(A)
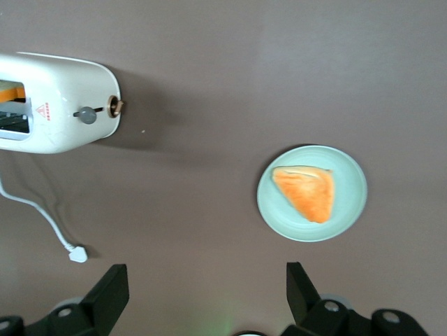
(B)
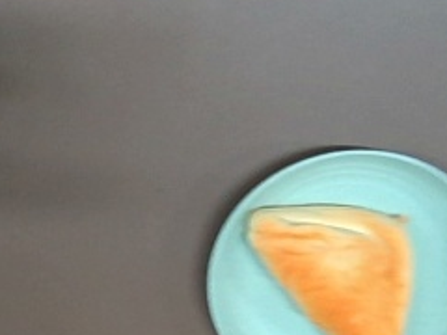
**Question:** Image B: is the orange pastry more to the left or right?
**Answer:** right

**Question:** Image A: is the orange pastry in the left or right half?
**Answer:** right

